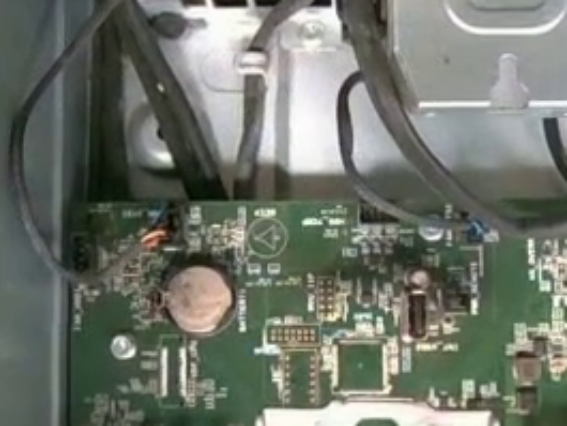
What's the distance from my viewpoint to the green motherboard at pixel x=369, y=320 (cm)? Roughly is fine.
about 26 cm
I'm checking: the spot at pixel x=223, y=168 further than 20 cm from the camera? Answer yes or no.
yes
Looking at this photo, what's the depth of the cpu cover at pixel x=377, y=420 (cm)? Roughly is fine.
about 25 cm
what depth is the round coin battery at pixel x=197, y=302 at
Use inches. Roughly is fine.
about 10 in
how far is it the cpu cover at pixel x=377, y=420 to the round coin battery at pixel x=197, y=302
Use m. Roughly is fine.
about 0.06 m
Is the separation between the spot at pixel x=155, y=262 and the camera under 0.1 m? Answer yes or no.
no
